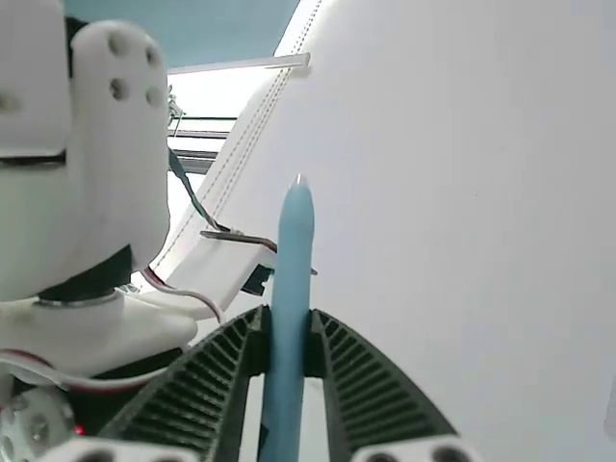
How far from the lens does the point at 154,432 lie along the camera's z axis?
7.8 cm

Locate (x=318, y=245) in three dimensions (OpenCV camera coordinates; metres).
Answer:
(0.001, 0.019, 0.571)

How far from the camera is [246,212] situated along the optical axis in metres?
0.641

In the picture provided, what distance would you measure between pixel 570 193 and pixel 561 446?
256 mm

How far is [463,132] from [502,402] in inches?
12.96

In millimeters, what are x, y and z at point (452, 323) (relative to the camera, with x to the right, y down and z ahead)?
(144, 97, 460)

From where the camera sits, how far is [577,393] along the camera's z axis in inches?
15.39

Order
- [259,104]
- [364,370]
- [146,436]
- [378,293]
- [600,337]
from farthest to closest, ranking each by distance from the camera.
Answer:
[259,104] > [378,293] > [600,337] > [364,370] > [146,436]

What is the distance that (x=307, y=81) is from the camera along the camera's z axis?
2.390 ft

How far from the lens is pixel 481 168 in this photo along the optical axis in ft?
1.741

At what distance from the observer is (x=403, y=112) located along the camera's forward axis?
2.032 ft

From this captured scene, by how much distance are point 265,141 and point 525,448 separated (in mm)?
530

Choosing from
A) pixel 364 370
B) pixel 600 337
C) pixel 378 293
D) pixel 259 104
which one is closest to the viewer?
pixel 364 370

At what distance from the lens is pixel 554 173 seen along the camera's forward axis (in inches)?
19.39

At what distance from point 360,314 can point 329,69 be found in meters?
0.425

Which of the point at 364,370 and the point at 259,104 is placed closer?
the point at 364,370

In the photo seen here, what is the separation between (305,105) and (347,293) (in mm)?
335

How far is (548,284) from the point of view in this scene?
0.441 metres

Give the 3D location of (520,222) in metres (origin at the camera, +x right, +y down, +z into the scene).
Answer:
(0.224, -0.010, 0.480)

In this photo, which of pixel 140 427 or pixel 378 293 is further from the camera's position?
pixel 378 293

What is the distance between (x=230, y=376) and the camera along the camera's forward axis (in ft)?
0.322

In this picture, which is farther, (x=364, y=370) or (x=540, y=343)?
(x=540, y=343)

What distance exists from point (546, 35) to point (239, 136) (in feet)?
1.555
